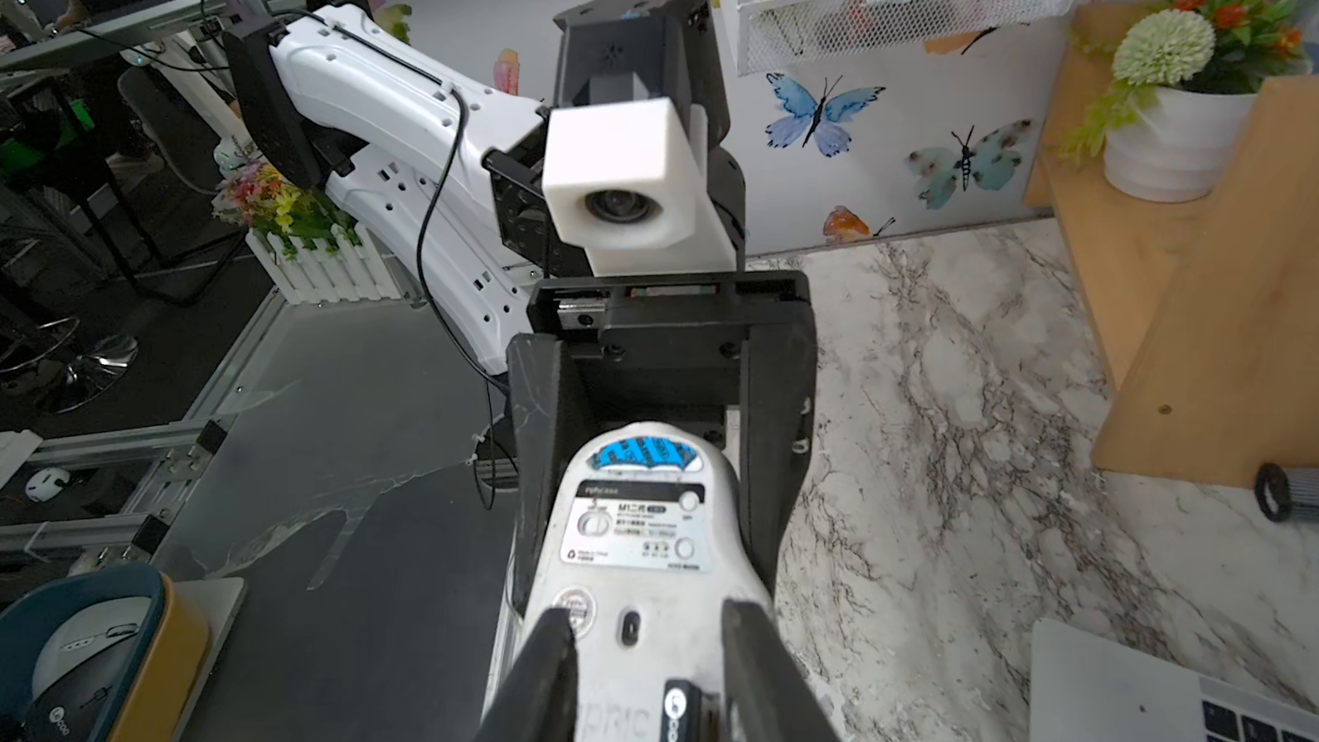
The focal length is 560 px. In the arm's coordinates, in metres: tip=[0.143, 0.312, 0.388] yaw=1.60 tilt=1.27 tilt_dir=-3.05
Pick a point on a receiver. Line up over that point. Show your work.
Receiver: at (688, 726)
Going straight down, the gripper lands at: (664, 695)
Error right in the picture ≈ 0.005 m
Error up in the picture ≈ -0.006 m
Picture right, in the arm's axes = (cos(yaw), sin(yaw)) = (cos(1.60), sin(1.60)) = (-0.029, 1.000)
Picture up, in the arm's axes = (-sin(yaw), cos(yaw)) = (-1.000, -0.029)
Move = error right · picture right + error up · picture up = 0.005 · (-0.029, 1.000) + (-0.006) · (-1.000, -0.029) = (0.006, 0.005) m
Goal = tip + move = (0.143, 0.312) + (0.006, 0.005) = (0.149, 0.317) m
Distance to move = √(0.006² + 0.005²) = 0.008 m
Lined up before the move (within 0.02 m)? 0.008 < 0.02, so yes
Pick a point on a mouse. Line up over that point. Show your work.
Mouse: at (637, 564)
Going straight down, the gripper lands at: (664, 695)
Error right in the picture ≈ -0.007 m
Error up in the picture ≈ 0.028 m
Picture right, in the arm's axes = (cos(yaw), sin(yaw)) = (cos(1.60), sin(1.60)) = (-0.029, 1.000)
Picture up, in the arm's axes = (-sin(yaw), cos(yaw)) = (-1.000, -0.029)
Move = error right · picture right + error up · picture up = -0.007 · (-0.029, 1.000) + 0.028 · (-1.000, -0.029) = (-0.028, -0.008) m
Goal = tip + move = (0.143, 0.312) + (-0.028, -0.008) = (0.115, 0.304) m
Distance to move = √((-0.028)² + (-0.008)²) = 0.029 m
Lined up before the move (within 0.02 m)? 0.029 ≥ 0.02, so no
